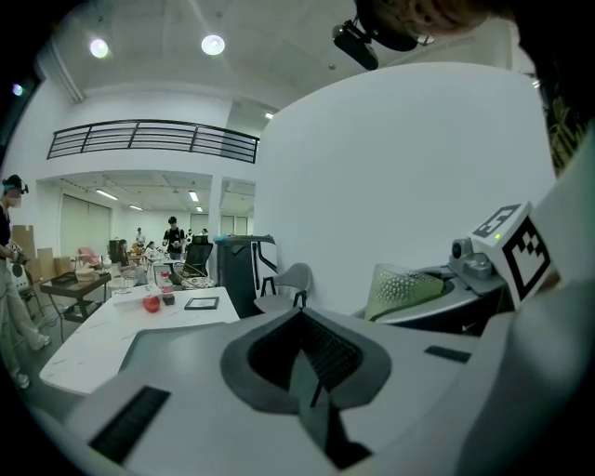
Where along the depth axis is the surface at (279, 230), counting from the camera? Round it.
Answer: 195 cm.
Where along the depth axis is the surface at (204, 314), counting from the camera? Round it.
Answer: 50 cm.
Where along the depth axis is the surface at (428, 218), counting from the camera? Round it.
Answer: 58 cm.
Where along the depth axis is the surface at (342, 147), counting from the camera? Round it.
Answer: 106 cm.
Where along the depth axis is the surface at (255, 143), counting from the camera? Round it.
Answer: 313 cm.
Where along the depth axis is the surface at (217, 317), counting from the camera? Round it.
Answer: 50 cm.
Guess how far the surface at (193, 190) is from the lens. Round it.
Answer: It's roughly 352 cm from the lens.
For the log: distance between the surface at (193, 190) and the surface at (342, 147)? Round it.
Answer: 434 cm or so.
